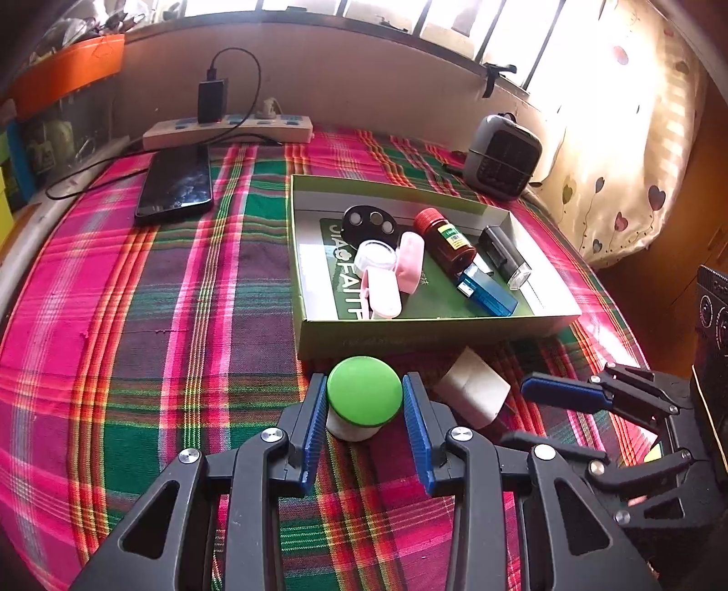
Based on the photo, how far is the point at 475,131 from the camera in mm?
476

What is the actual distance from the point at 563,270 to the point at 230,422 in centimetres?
41.5

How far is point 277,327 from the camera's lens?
0.515 ft

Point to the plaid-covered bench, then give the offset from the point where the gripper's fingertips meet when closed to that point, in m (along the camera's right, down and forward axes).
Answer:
[137,318], offset (-0.139, -0.029, 0.001)

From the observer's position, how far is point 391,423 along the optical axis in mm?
139

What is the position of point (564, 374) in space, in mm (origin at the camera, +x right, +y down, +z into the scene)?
(176, 57, 195)

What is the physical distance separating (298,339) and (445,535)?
0.129 metres

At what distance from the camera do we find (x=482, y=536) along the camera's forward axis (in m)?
0.040

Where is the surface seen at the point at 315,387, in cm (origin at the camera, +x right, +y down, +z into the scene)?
(-1.9, 3.1, 10.7)

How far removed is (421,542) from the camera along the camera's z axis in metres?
0.100

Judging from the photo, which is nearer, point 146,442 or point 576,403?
point 146,442

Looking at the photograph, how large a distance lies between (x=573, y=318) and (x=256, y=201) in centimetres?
30.2

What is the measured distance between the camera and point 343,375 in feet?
0.348

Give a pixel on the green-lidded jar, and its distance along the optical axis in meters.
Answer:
(364, 393), 0.103 meters

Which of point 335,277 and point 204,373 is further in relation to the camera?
point 335,277

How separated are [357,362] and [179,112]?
52.3 centimetres

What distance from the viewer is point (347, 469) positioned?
0.119 meters

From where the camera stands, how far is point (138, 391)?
108 mm

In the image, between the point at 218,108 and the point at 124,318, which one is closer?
the point at 124,318

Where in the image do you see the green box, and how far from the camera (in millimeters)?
[410,332], 143 millimeters
